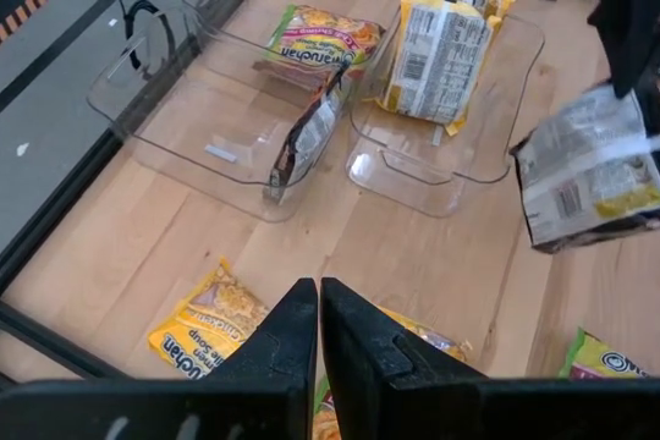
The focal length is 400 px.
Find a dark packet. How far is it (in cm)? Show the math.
Position in the image: (594, 158)
Edge pixels: (580, 97), (612, 239)
Size in pixels = √((612 − 580)² + (239 − 97)²) = 146 px
Real size ≈ 10.7 cm
Distance = focal length × real size / size in pixels = 400 × 10.7 / 146 = 29.3 cm
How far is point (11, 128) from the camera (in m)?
1.57
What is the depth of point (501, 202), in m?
0.49
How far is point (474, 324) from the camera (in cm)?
42.6
